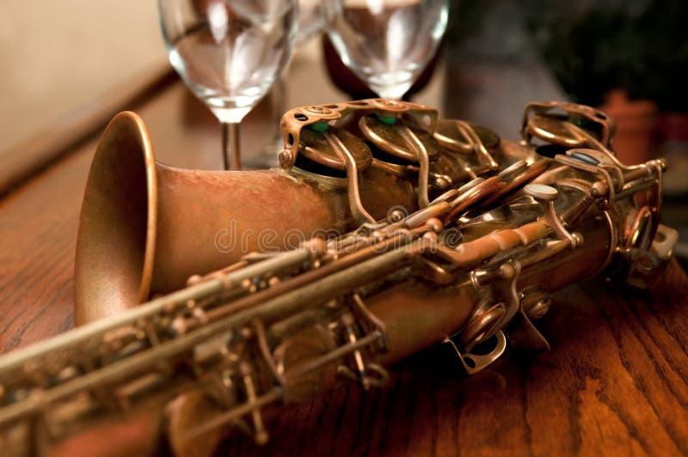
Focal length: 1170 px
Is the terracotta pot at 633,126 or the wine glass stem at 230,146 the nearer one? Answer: The wine glass stem.
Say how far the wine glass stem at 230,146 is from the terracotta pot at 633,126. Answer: 74.7 centimeters.
